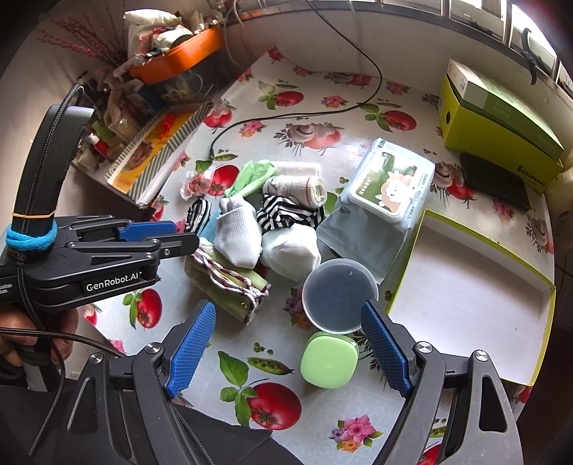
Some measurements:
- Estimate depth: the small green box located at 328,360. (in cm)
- 17.1 centimetres
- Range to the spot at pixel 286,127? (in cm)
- 38.3 centimetres
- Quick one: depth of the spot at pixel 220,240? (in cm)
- 25.1 centimetres
